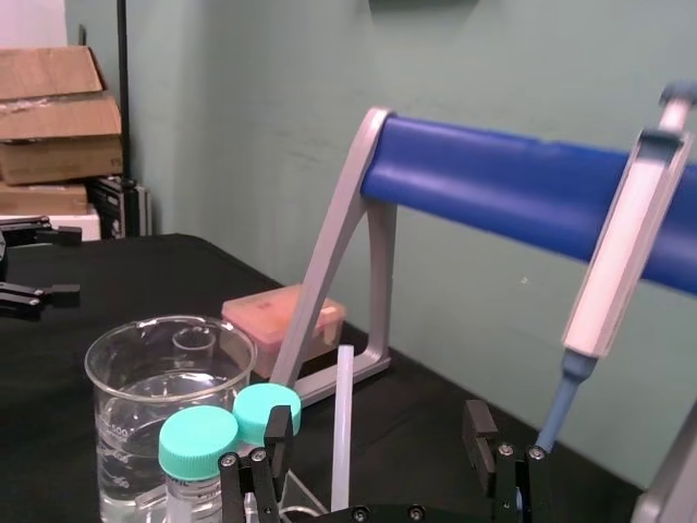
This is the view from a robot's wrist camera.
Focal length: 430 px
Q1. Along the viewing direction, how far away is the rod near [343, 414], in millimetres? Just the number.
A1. 170

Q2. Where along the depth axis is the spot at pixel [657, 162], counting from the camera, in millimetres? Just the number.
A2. 212

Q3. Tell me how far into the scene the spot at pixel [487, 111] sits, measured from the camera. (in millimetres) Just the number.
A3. 696

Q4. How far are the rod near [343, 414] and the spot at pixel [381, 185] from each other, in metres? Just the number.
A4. 0.217

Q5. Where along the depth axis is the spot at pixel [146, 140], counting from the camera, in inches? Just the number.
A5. 65.7

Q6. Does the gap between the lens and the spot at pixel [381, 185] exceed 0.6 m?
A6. no

